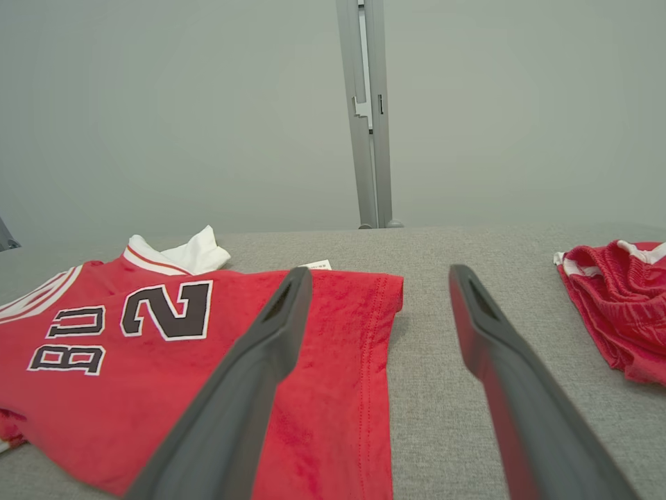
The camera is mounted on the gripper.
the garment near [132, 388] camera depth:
24.1 centimetres
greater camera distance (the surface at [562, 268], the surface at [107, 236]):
the surface at [107, 236]
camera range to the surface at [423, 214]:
74.6 centimetres
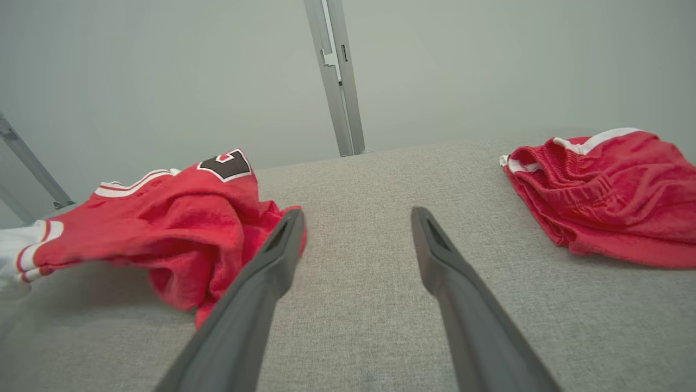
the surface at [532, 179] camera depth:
25.3 centimetres
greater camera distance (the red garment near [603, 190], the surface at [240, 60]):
the surface at [240, 60]
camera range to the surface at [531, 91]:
63.5 centimetres
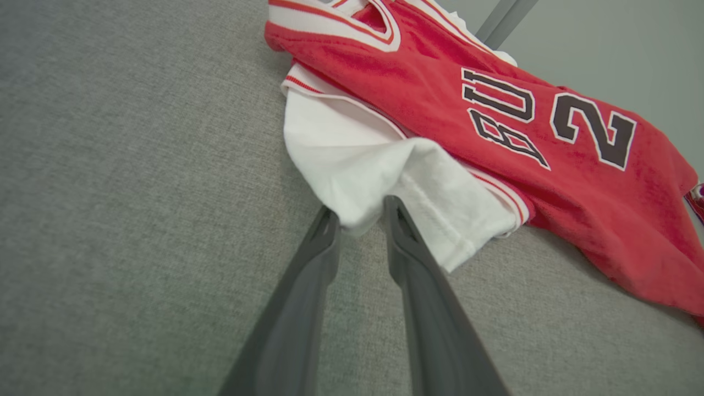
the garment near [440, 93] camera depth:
16.9 centimetres
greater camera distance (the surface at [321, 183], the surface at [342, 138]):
the surface at [342, 138]
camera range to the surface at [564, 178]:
19.2 centimetres
